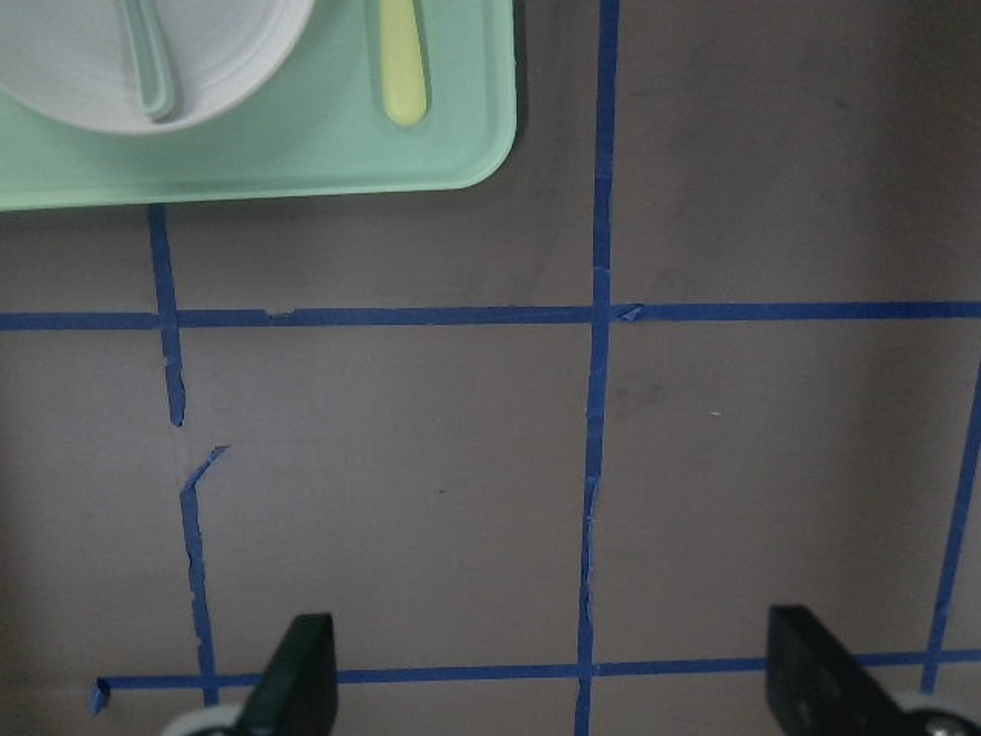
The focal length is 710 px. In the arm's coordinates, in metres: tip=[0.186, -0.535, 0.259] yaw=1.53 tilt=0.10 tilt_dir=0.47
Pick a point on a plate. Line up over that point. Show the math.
Plate: pixel (66, 62)
Spot straight below the gripper: (496, 387)
Gap right in the image ≈ -0.213 m
Gap up in the image ≈ 0.179 m
Image right, in the arm's axes = (cos(yaw), sin(yaw)) = (cos(1.53), sin(1.53)) = (0.041, 0.999)
Image up, in the arm's axes = (-sin(yaw), cos(yaw)) = (-0.999, 0.041)
Move = gap right × image right + gap up × image up = -0.213 × (0.041, 0.999) + 0.179 × (-0.999, 0.041) = (-0.188, -0.205) m
Target = tip + move = (0.186, -0.535) + (-0.188, -0.205) = (-0.002, -0.740) m
Length of the move = √((-0.188)² + (-0.205)²) = 0.278 m
Lined up already (within 0.02 m)? 0.278 ≥ 0.02, so no
